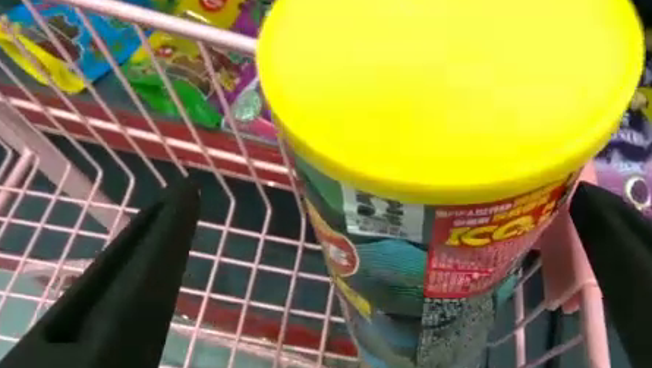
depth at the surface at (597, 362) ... 6 inches
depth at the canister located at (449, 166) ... 3 inches
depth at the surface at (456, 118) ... 3 inches
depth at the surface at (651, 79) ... 19 inches
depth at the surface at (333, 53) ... 4 inches
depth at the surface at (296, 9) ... 4 inches
